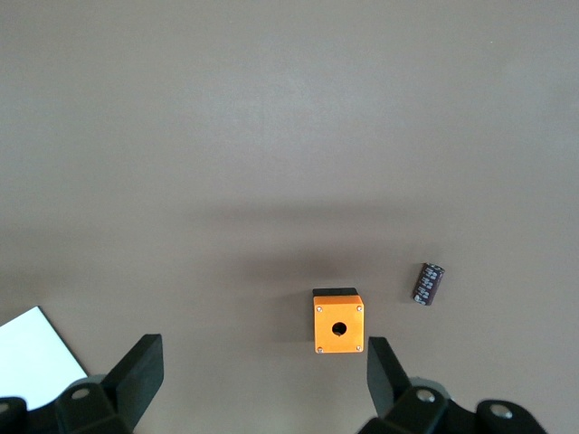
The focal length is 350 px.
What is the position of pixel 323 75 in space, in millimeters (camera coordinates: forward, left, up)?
(504, -46, 207)

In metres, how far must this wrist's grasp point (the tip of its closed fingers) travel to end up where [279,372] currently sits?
0.479

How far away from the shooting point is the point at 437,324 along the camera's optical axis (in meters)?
0.578

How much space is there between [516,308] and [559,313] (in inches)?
2.89

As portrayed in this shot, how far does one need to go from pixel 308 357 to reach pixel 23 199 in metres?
0.522

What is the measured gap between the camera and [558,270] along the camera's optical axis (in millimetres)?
560

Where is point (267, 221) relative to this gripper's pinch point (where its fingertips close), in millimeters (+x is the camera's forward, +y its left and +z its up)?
(382, 27, 54)

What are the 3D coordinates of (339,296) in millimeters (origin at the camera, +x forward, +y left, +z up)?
(543, -74, -120)

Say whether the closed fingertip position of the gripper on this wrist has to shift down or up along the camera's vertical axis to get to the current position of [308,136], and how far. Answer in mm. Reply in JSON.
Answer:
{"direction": "up", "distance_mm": 181}

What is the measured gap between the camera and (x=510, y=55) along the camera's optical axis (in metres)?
0.498

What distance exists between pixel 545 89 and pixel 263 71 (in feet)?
1.353

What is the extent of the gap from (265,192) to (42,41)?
0.384 meters

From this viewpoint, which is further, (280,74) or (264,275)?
(264,275)

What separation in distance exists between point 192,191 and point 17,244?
299 mm

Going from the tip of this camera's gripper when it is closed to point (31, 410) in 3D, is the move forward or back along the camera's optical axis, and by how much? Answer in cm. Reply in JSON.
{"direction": "back", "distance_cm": 5.9}

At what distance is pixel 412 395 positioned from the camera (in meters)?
0.106

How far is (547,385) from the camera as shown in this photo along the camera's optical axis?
23.60 inches

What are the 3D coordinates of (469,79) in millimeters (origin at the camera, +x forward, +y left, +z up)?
(504, -259, 203)

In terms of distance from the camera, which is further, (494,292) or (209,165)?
(494,292)

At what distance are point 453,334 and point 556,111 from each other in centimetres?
38.0

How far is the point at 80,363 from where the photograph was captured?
1.952ft

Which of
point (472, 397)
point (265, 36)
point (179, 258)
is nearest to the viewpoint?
point (265, 36)

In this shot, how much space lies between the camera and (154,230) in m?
0.550

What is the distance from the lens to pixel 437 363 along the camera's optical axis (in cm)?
59.2

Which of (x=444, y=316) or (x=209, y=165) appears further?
(x=444, y=316)

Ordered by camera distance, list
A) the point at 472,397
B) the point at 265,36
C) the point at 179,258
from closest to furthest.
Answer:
the point at 265,36
the point at 179,258
the point at 472,397

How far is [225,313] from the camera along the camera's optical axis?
0.576 m
